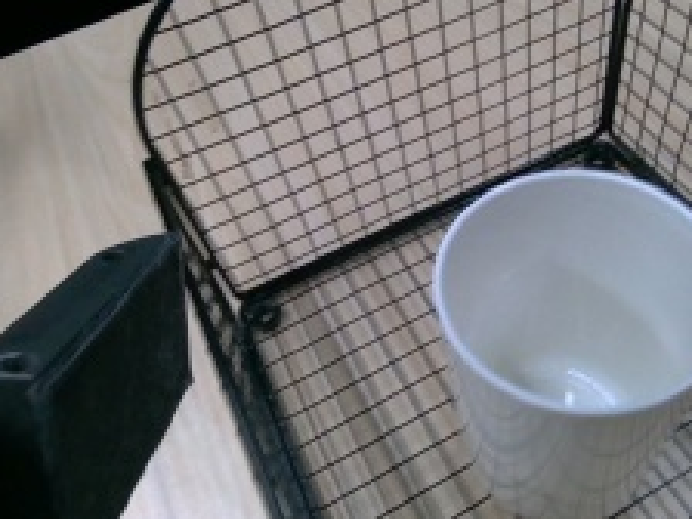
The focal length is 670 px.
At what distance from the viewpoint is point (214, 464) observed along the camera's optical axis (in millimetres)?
274

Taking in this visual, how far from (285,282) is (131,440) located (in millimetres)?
230

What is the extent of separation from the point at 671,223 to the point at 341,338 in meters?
0.153

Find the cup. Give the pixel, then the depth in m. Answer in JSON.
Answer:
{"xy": [579, 344], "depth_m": 0.243}

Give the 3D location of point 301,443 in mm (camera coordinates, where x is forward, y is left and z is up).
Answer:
(269, 17, -72)

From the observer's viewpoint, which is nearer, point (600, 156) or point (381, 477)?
point (381, 477)

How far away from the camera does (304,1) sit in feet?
1.498

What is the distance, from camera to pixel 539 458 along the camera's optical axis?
0.174m

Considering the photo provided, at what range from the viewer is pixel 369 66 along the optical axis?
0.405 meters

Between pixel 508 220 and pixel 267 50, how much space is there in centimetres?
28.4

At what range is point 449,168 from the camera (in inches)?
13.39

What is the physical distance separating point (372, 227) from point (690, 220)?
17.8 centimetres

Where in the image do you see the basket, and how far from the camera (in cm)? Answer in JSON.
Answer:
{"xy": [239, 313], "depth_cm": 30.7}

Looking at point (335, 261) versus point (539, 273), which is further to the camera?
point (335, 261)

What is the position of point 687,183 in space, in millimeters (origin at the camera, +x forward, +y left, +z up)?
(306, -161, 36)

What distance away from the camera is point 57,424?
0.213 ft

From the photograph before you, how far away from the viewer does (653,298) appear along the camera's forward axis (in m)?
0.201

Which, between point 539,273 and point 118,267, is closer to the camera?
point 118,267

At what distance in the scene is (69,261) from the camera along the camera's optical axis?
0.353 metres
